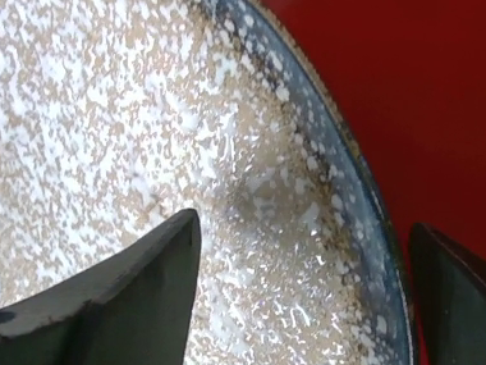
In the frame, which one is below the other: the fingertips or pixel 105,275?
Pixel 105,275

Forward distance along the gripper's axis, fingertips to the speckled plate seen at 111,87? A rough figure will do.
Approximately 2 inches

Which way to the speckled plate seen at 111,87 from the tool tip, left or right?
Left

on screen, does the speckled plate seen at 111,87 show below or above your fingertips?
Above

